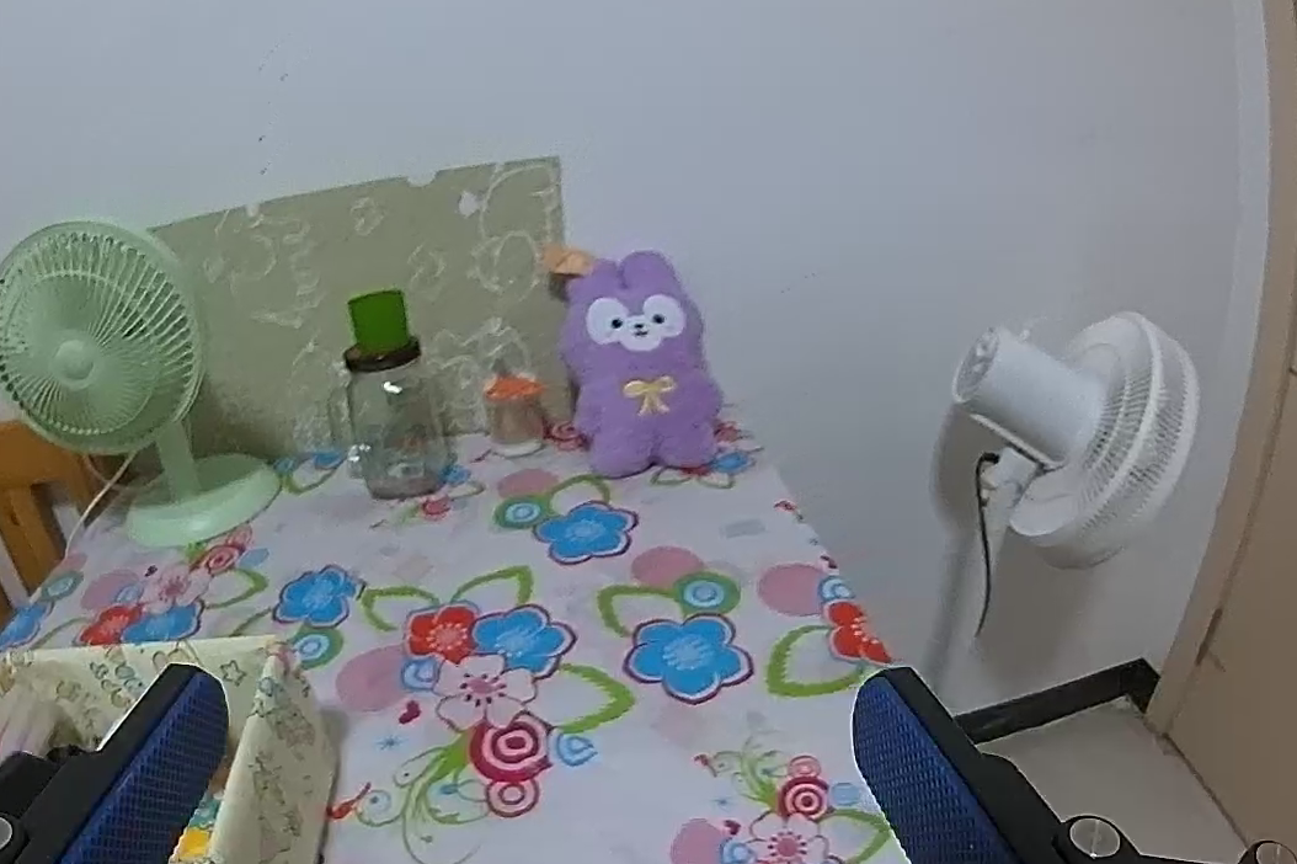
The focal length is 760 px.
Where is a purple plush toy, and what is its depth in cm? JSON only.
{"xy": [650, 399], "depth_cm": 67.9}
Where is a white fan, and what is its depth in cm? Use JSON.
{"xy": [1094, 427], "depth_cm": 62.9}
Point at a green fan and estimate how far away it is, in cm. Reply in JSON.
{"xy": [89, 310], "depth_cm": 53.7}
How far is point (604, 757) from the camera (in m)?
0.397
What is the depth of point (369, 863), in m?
0.345
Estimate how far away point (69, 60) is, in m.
0.636
